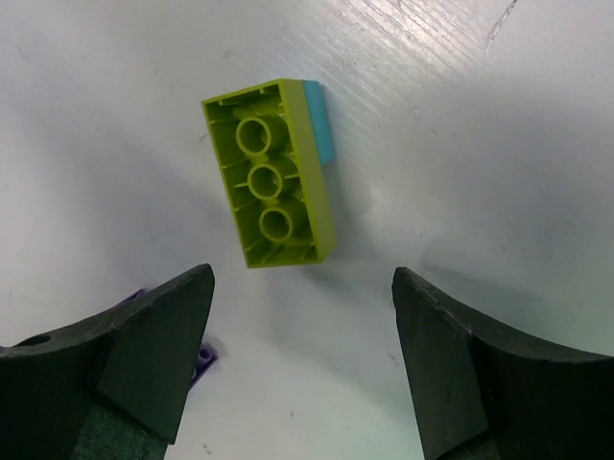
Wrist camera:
does the yellow-green lego @ x=273, y=196 sit more than 0.77 inches away from the gripper's straight-ahead line?
Answer:
Yes.
where is the cyan lego @ x=321, y=129 relative to the yellow-green lego @ x=273, y=196 in camera left/right, up/down, forward/back terms?
Answer:
0.7 inches to the right, 1.1 inches up, 0.8 inches forward.
